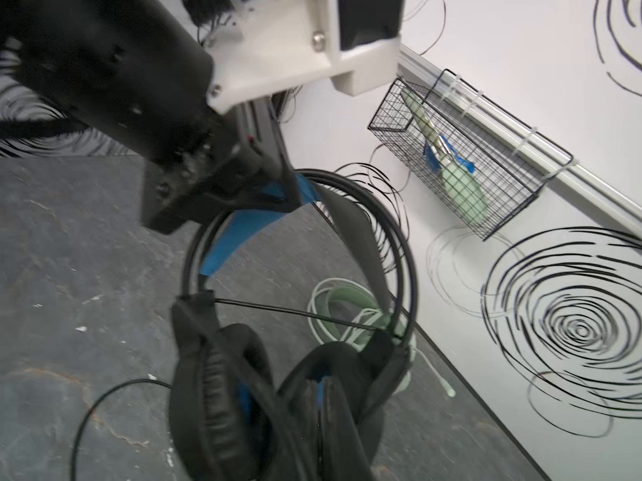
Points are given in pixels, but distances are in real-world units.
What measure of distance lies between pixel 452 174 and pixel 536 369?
438 millimetres

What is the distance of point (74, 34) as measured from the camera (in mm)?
86

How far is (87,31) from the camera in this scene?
8.8 centimetres

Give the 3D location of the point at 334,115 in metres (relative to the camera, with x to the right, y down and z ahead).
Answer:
(0.037, -0.332, 0.762)

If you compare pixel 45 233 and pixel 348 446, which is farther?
pixel 45 233

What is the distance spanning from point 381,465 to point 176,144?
1.665 feet

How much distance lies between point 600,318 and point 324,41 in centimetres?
63.4

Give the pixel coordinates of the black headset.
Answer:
(273, 395)

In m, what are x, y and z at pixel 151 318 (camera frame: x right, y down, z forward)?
(-0.265, 0.114, 0.415)

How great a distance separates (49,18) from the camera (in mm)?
82

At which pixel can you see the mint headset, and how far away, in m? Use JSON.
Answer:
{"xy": [340, 300], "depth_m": 0.606}

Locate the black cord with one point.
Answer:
(295, 312)

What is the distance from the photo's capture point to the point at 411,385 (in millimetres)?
547

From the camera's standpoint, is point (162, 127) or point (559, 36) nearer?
point (162, 127)

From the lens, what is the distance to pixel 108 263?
437 millimetres

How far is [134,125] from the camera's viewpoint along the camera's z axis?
0.358ft

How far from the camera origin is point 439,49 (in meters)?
0.546

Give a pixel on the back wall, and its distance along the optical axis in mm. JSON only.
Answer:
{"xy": [482, 62], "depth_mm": 501}

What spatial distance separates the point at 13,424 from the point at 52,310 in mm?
131

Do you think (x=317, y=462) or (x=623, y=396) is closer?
(x=317, y=462)

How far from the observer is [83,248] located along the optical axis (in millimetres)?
436
